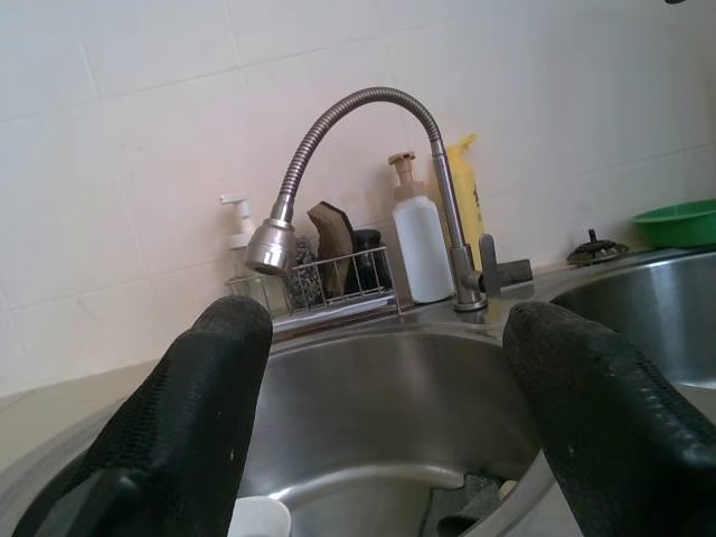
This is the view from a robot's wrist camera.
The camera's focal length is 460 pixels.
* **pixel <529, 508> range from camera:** 7.7 in
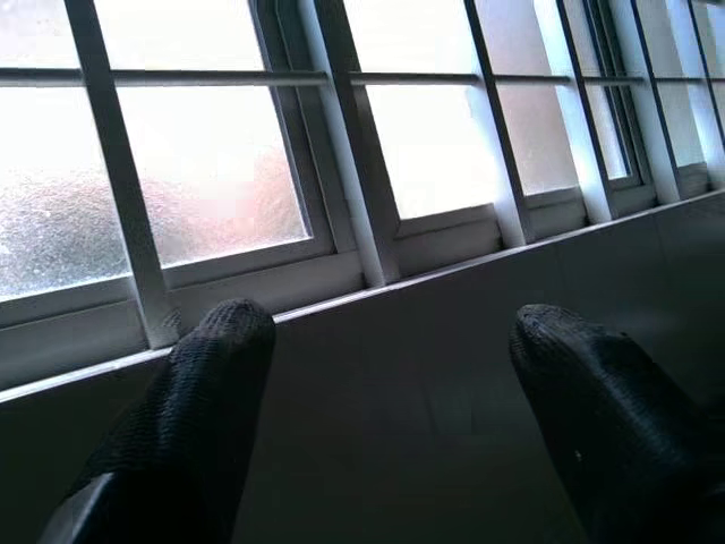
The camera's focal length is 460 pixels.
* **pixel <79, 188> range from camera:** 13.6 in
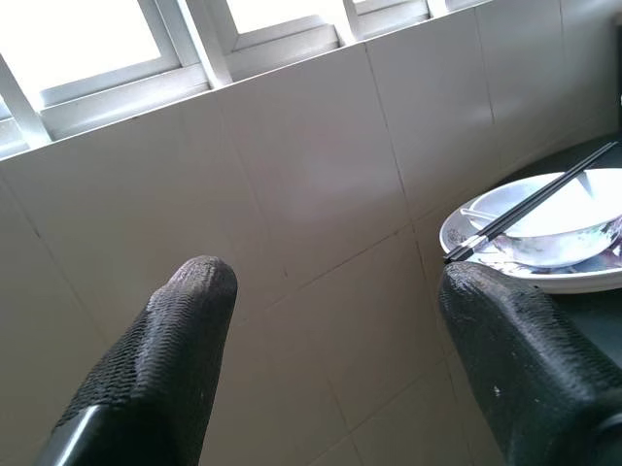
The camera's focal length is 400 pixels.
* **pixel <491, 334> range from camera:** 3.0 in
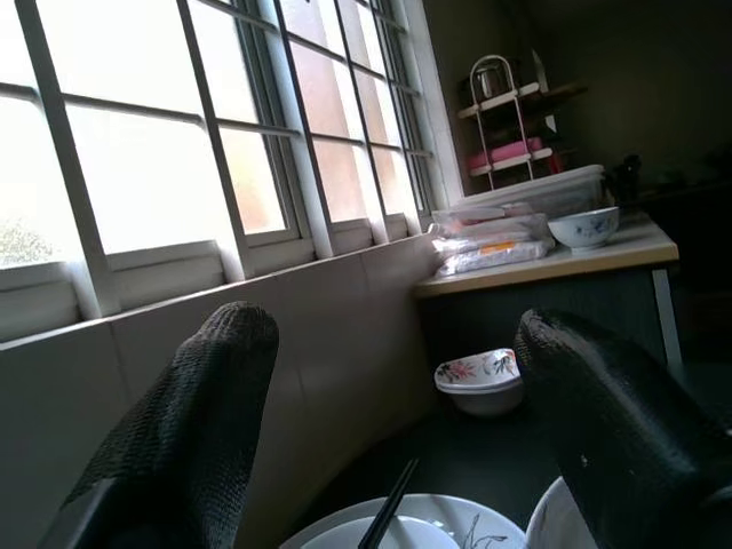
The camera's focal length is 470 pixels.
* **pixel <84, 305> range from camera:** 16.5 in
